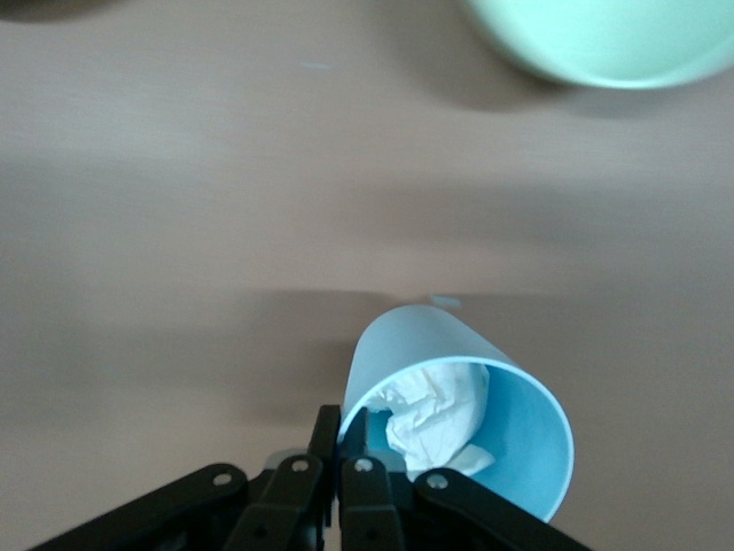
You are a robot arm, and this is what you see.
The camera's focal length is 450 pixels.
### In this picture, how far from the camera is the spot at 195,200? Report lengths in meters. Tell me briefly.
0.223 metres from the camera.

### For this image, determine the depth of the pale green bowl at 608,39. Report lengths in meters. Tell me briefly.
Approximately 0.194 metres.

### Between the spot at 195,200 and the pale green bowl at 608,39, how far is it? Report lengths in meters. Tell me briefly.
About 0.206 metres.

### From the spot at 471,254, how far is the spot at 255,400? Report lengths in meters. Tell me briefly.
0.145 metres or so.

